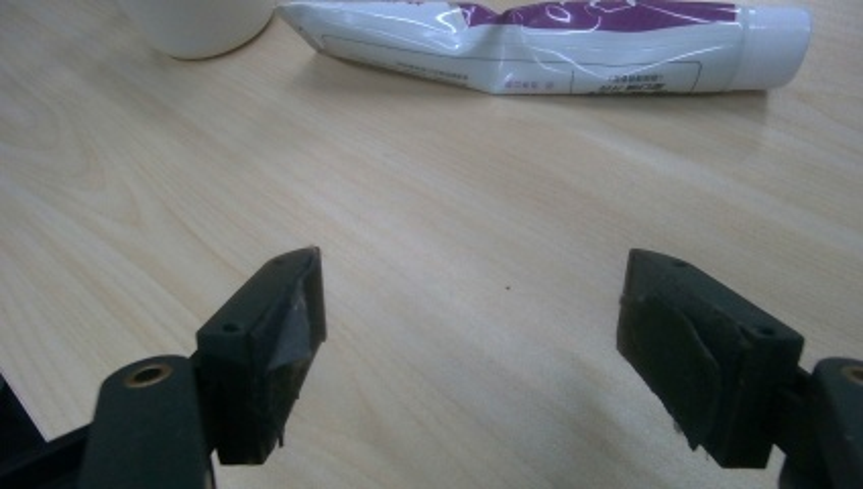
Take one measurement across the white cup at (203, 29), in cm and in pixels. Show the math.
Real size ≈ 5.8 cm
Edges: (139, 29), (261, 29)
Size in pixels = 261 - 139 = 122 px
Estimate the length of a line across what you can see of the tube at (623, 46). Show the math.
Real size ≈ 19.1 cm
Edges: (312, 46), (807, 46)
Size in pixels = 807 - 312 = 495 px
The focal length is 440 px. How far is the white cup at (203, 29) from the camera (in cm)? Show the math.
Distance = focal length * real size / size in pixels = 440 * 5.8 / 122 = 20.9 cm
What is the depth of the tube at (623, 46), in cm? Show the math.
Distance = focal length * real size / size in pixels = 440 * 19.1 / 495 = 17.0 cm
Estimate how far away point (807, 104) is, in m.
0.167
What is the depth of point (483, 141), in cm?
17.7
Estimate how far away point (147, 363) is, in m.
0.066
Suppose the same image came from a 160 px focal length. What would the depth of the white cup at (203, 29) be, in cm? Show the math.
Distance = focal length * real size / size in pixels = 160 * 5.8 / 122 = 7.6 cm
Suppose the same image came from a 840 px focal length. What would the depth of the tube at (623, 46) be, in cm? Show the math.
Distance = focal length * real size / size in pixels = 840 * 19.1 / 495 = 32.4 cm
